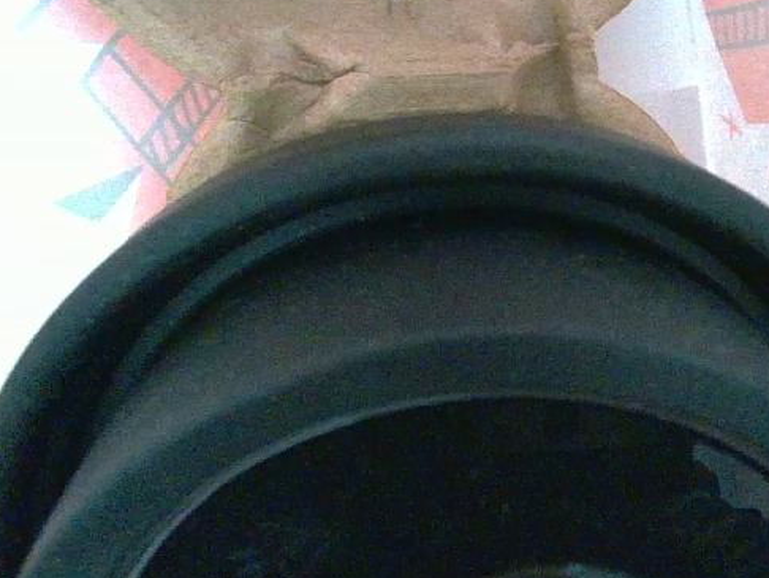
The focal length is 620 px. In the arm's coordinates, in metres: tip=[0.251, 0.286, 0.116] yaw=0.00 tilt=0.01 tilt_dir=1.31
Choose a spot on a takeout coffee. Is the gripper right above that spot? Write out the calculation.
Takeout coffee: at (456, 361)
Going straight down, the gripper lands at: (468, 187)
Offset right in the image ~ -0.002 m
Offset up in the image ~ 0.029 m (as if seen from straight overhead; perspective puts the point's pixel below the landing spot)
Image right, in the arm's axes = (cos(yaw), sin(yaw)) = (cos(0.00), sin(0.00)) = (1.000, 0.000)
Image up, in the arm's axes = (-sin(yaw), cos(yaw)) = (0.000, 1.000)
Move = offset right * image right + offset up * image up = -0.002 * (1.000, 0.000) + 0.029 * (0.000, 1.000) = (-0.002, 0.029) m
Goal = tip + move = (0.251, 0.286) + (-0.002, 0.029) = (0.249, 0.315) m
Length of the move = sqrt((-0.002)**2 + 0.029**2) = 0.029 m
Lined up (within 0.02 m)? 0.029 >= 0.02, so no
